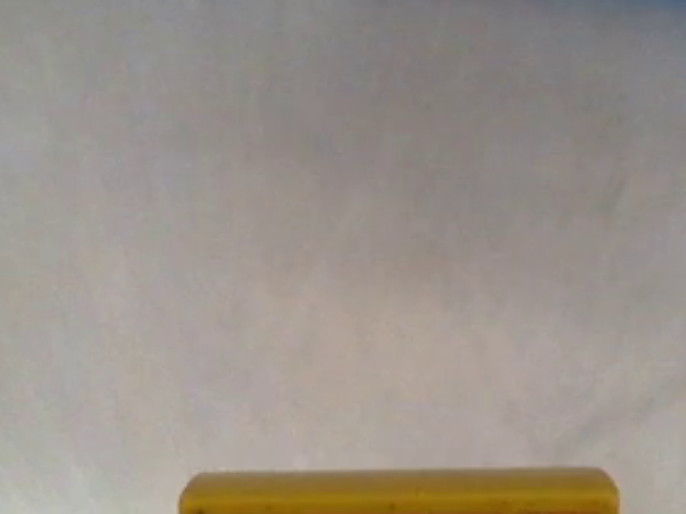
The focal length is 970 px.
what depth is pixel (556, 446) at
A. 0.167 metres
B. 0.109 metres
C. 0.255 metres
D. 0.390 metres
A
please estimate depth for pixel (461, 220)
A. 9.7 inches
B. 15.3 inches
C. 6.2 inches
C
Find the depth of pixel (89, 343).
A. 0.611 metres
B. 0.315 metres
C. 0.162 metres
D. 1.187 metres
C
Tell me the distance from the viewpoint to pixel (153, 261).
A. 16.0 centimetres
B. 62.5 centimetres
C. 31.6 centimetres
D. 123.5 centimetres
A
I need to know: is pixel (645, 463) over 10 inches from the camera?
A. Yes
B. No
B
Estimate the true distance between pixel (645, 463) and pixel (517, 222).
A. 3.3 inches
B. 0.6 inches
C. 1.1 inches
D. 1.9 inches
D
